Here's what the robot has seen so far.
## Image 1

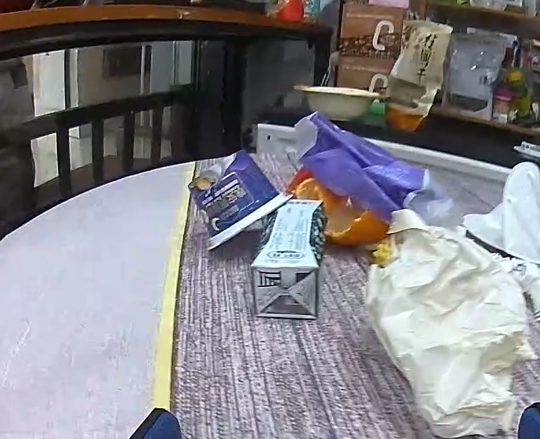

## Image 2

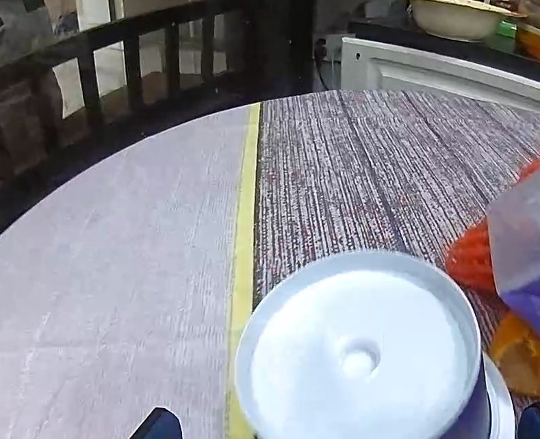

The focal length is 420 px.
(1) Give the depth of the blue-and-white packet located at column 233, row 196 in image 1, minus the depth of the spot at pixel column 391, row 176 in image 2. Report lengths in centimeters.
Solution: 5.6 cm.
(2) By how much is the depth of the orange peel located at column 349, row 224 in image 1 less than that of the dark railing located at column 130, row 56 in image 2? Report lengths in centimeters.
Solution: 69.9 cm.
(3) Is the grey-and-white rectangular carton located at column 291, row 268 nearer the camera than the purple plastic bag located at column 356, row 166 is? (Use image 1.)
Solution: Yes.
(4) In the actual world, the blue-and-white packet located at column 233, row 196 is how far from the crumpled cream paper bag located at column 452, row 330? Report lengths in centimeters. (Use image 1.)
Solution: 21.7 cm.
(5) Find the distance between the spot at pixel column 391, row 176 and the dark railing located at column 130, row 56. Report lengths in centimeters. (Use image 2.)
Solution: 101.1 cm.
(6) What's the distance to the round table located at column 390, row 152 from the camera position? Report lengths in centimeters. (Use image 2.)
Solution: 33.8 cm.
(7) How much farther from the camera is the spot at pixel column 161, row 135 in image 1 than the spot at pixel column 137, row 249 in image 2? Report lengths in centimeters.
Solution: 135.8 cm.
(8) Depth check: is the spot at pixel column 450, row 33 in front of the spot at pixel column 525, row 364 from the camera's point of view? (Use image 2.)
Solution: No.
